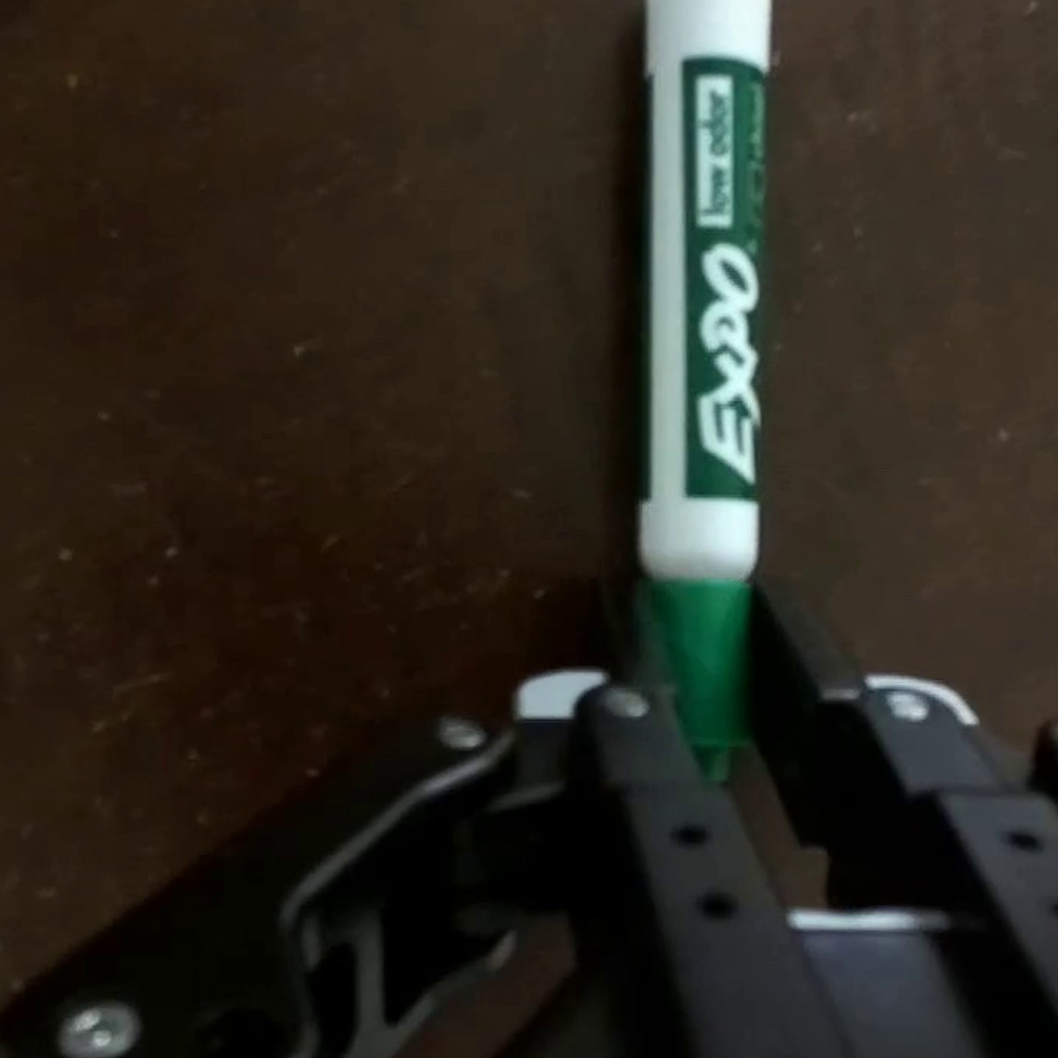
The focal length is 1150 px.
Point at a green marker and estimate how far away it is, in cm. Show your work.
Pixel: (713, 344)
Edges: (643, 363), (760, 364)
Span in the image = sqrt((760 - 643)^2 + (364 - 363)^2) = 117 px
Physical span ≈ 1.7 cm
Distance from the camera = focal length * physical span / span in the image = 1150 * 1.7 / 117 = 16.7 cm
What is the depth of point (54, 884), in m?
0.17
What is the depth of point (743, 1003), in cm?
7.6
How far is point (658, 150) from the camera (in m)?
0.17
